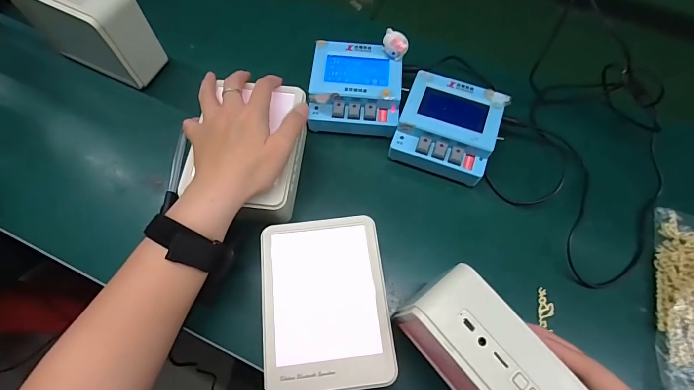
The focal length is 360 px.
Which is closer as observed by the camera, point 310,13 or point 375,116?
point 375,116

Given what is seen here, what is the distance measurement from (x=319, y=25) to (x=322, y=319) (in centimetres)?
45.0

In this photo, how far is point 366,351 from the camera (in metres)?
0.284

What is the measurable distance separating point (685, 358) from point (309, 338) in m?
0.329

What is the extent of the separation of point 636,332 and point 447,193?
217 mm

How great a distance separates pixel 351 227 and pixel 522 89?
283 millimetres

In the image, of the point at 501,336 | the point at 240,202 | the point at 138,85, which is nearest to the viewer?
the point at 501,336

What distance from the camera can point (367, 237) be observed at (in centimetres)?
31.9

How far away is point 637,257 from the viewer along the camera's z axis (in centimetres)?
36.5

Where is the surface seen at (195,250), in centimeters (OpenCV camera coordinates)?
(-12.0, 4.4, 28.3)

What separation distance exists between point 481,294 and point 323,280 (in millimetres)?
130

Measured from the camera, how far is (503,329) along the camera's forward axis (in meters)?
0.238

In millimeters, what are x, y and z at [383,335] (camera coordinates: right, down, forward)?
(30, 113, 288)

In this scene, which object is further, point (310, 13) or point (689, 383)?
point (310, 13)

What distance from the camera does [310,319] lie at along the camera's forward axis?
29.7 cm

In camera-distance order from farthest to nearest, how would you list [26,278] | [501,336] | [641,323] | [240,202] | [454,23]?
[26,278]
[454,23]
[641,323]
[240,202]
[501,336]

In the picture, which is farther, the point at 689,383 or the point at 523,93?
the point at 523,93

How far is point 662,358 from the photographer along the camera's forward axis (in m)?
0.322

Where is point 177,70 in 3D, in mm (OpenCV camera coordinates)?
(-225, -166, 475)

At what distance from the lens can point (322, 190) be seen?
396 millimetres

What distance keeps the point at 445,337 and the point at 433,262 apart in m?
0.146

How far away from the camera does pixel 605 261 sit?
0.360 metres

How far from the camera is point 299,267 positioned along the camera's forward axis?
1.029 ft
